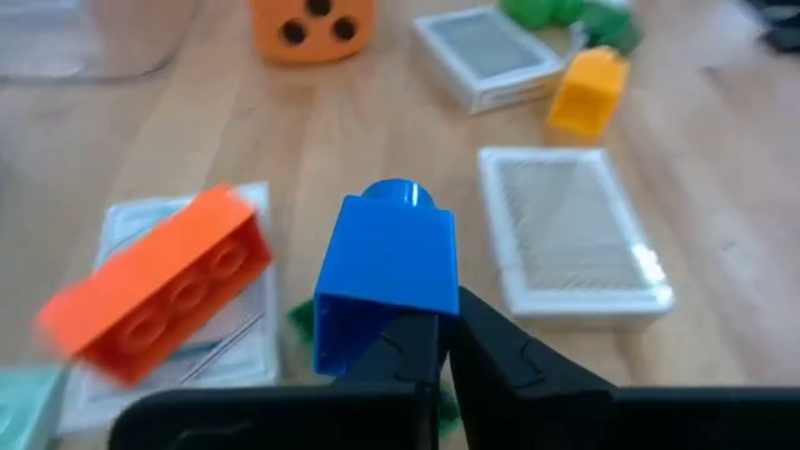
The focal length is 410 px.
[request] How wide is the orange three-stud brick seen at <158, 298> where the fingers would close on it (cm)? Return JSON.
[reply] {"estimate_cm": 3.6}
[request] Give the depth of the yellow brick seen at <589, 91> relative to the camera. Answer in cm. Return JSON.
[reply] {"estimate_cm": 22.5}
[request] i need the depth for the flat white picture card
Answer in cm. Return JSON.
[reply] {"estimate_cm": 13.2}
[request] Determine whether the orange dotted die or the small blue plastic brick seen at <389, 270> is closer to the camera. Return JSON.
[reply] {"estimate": "small blue plastic brick"}
